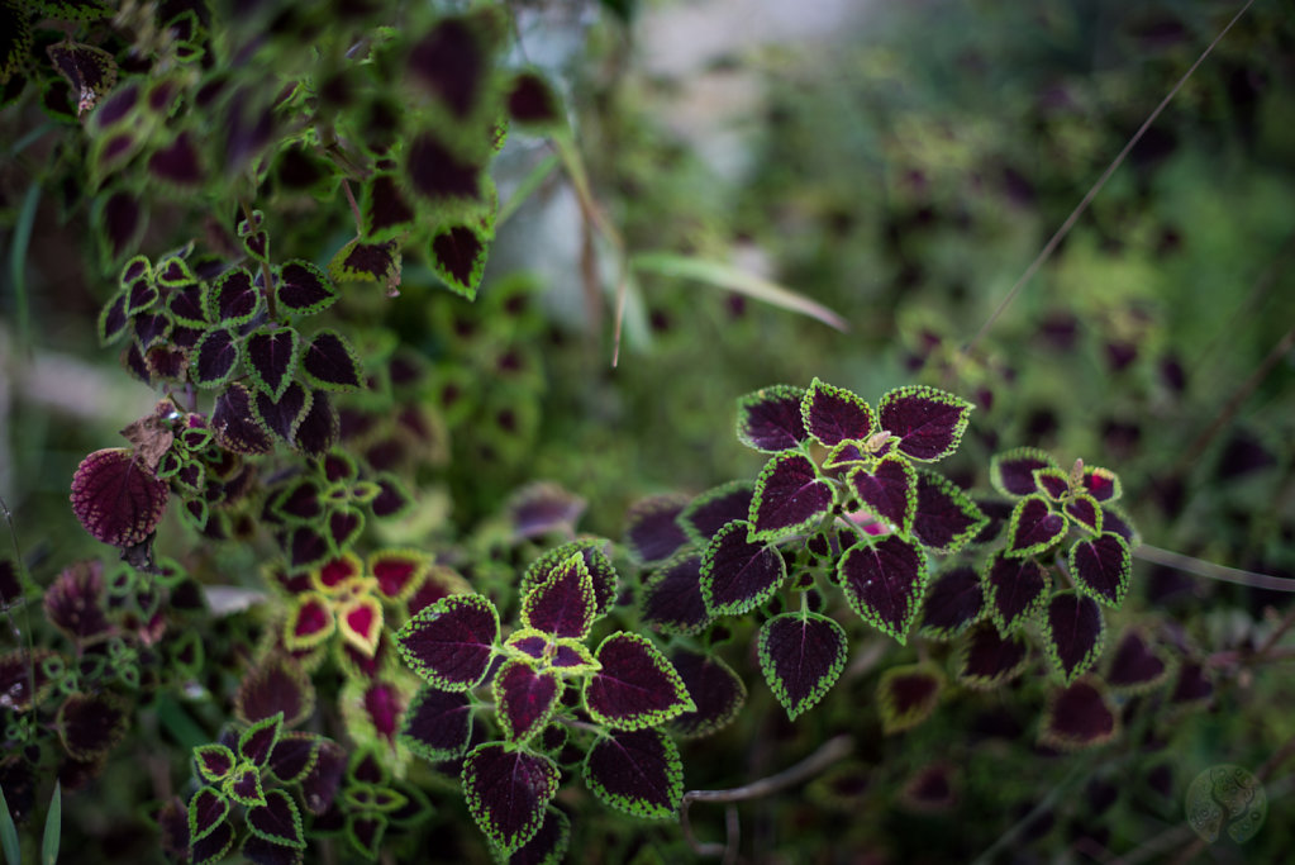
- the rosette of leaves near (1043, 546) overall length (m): 0.08
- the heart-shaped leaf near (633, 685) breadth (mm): 31
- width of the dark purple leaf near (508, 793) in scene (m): 0.03
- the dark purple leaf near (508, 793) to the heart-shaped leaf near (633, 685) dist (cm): 5
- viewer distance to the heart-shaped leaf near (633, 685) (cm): 36
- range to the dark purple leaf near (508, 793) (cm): 35
